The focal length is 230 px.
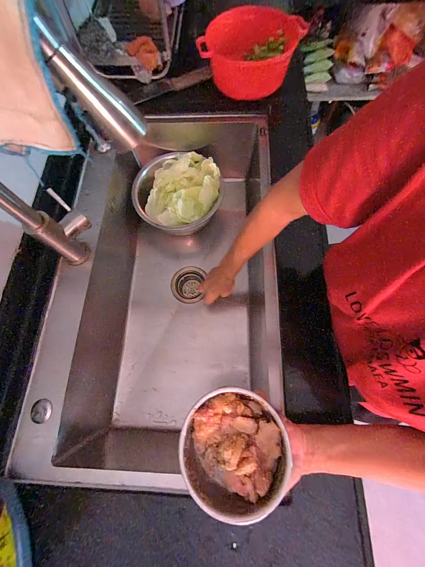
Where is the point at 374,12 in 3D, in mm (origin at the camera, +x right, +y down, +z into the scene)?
(680, -1135, 971)

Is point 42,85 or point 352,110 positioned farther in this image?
point 352,110

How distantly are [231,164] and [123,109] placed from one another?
1.697ft

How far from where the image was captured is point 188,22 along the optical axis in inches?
27.86

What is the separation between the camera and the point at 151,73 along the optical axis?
2.021 feet

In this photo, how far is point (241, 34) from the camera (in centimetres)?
56.7

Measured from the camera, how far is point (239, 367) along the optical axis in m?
0.579

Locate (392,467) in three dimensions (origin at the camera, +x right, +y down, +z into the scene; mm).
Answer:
(220, 225, 283)

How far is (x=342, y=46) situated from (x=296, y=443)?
1.556 metres

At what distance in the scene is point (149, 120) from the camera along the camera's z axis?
602 millimetres

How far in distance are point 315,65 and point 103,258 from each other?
128.8 centimetres

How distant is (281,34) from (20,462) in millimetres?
1077

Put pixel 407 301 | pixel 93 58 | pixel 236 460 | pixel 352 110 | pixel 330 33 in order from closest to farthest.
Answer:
pixel 407 301 < pixel 236 460 < pixel 93 58 < pixel 330 33 < pixel 352 110

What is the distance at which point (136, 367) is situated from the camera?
1.976 feet

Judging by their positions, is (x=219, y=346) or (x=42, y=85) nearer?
(x=42, y=85)

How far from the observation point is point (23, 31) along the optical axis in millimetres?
173

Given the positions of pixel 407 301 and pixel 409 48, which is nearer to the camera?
pixel 407 301

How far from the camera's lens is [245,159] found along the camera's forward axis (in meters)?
0.694

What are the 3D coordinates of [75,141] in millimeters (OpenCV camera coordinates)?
(-162, -168, 274)

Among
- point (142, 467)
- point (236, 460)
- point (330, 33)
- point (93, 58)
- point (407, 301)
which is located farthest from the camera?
point (330, 33)

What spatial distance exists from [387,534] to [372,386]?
2.000 meters

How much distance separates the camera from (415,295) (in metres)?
0.197

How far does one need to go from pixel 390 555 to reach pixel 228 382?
5.934ft
